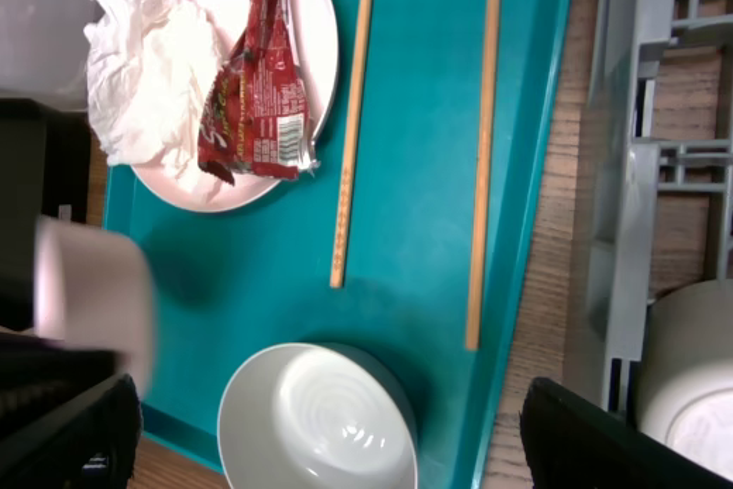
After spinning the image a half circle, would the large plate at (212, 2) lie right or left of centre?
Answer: Right.
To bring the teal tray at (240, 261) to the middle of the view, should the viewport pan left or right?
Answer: Left.
